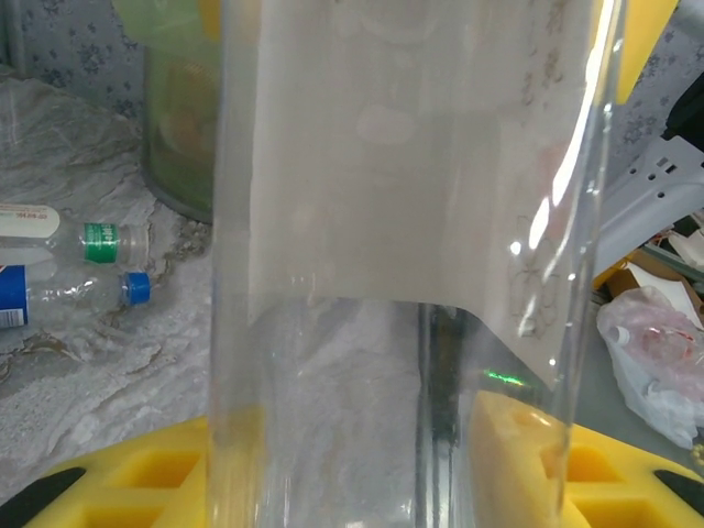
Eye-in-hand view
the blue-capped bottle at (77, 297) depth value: 39 centimetres.
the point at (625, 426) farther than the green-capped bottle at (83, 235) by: 11 centimetres.
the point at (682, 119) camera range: 36 centimetres.
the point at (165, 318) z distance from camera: 43 centimetres.
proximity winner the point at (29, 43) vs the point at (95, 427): The point at (95, 427).
